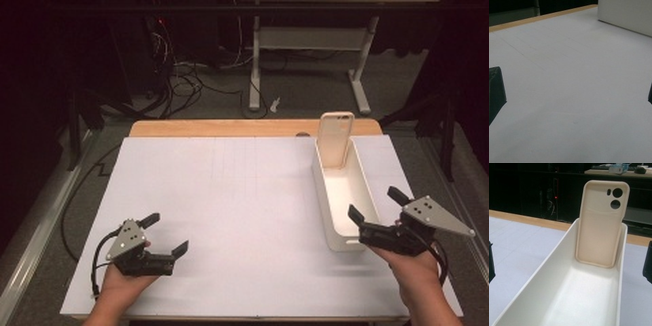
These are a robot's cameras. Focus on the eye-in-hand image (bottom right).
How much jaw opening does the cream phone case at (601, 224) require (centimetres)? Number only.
8.3

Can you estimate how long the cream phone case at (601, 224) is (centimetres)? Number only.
17.2

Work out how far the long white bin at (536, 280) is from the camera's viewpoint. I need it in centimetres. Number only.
18.4

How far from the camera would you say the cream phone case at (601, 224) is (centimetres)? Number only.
30.7

